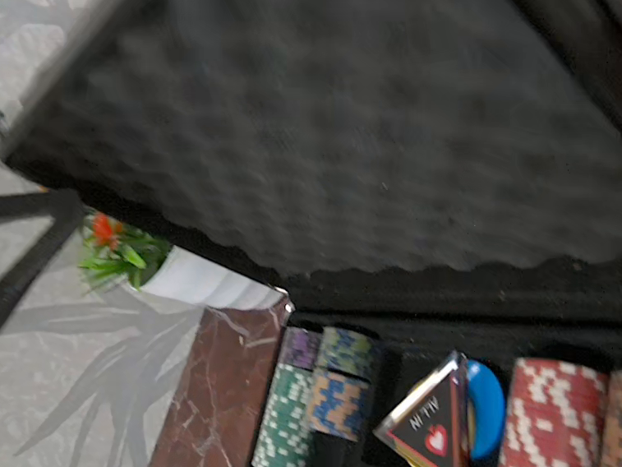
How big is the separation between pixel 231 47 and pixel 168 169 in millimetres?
100

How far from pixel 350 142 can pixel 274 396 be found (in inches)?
8.95

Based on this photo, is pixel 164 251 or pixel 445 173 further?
pixel 164 251

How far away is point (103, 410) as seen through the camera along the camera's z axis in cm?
64.4

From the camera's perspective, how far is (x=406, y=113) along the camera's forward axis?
16.6 centimetres

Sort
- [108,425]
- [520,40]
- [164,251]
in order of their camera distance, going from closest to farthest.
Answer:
[520,40]
[164,251]
[108,425]

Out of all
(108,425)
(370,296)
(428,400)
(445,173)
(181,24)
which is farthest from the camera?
(108,425)

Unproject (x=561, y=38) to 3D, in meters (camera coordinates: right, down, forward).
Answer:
(0.054, -0.038, 0.120)

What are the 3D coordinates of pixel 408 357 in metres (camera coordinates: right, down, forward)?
(0.061, 0.072, 0.337)

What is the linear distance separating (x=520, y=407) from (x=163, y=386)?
532 millimetres

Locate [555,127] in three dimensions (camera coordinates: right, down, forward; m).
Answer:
(0.066, -0.026, 0.148)

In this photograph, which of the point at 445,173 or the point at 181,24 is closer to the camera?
the point at 181,24

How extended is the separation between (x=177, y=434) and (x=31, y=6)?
1.375ft

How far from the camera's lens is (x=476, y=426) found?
27.9 cm

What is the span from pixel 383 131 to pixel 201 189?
0.109 metres

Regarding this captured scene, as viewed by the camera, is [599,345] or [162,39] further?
[599,345]

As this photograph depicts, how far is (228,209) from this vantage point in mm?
277

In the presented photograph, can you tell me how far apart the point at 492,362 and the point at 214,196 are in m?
0.160

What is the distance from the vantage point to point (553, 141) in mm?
154

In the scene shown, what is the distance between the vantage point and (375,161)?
7.78 inches

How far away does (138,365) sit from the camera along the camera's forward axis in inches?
25.98

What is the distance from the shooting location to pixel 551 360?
22.7 cm

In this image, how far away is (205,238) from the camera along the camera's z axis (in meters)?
0.325
